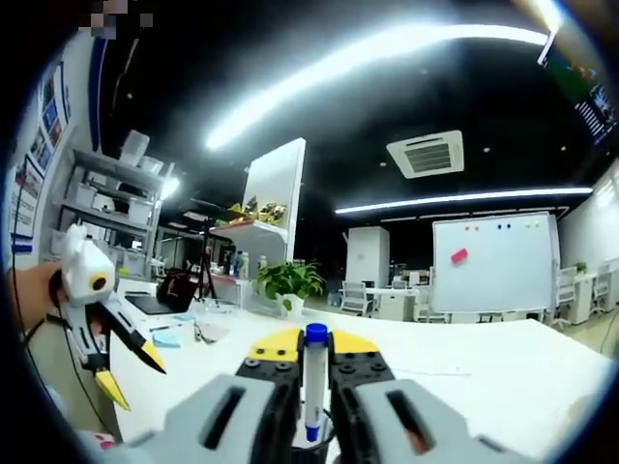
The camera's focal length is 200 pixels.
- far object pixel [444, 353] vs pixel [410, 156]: pixel [410, 156]
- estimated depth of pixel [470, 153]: 2.13m
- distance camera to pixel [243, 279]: 1.22m
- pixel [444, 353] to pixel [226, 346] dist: 0.68m
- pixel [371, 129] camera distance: 2.22m
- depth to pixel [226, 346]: 0.49m
